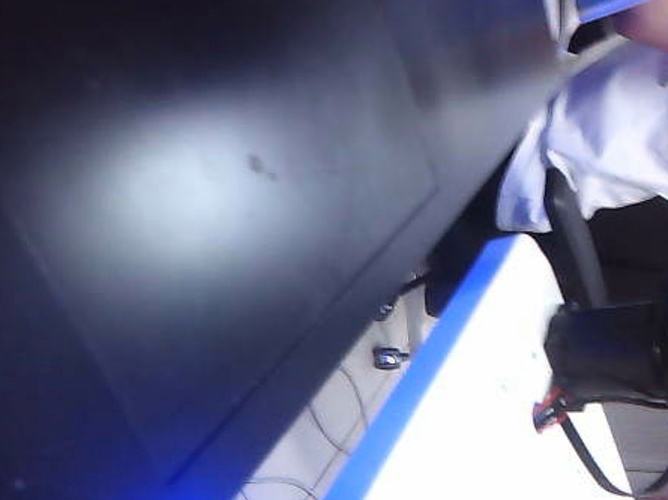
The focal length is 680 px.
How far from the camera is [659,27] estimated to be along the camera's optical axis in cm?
78.0

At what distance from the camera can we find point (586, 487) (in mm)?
447

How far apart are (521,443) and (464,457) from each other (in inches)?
2.58

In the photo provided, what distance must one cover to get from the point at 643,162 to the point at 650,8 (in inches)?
9.88

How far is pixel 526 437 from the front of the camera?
0.391 meters

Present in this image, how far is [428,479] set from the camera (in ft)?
1.002

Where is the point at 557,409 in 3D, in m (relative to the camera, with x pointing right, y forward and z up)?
(0.135, 0.418, -0.096)

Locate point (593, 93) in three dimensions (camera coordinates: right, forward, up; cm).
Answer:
(34.3, 94.3, 20.6)

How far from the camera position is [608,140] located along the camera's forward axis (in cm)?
95.2

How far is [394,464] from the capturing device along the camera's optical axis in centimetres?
29.3

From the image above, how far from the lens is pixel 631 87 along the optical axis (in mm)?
917

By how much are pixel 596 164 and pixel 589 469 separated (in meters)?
0.615

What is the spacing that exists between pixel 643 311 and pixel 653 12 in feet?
1.601

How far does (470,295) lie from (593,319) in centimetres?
8.3

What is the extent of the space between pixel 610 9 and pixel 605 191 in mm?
438

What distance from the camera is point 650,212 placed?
1114 mm

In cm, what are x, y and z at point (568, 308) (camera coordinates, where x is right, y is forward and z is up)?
(15.2, 45.4, -3.9)

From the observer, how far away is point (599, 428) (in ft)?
1.620
